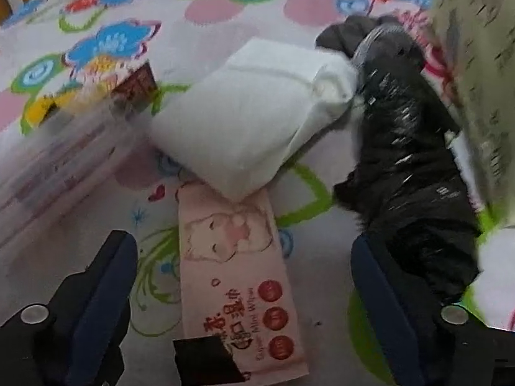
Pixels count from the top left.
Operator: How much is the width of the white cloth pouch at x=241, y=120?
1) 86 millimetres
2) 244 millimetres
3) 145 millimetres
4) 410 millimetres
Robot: 1) 86 millimetres
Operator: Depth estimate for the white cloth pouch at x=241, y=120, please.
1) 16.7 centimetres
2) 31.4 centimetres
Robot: 1) 16.7 centimetres
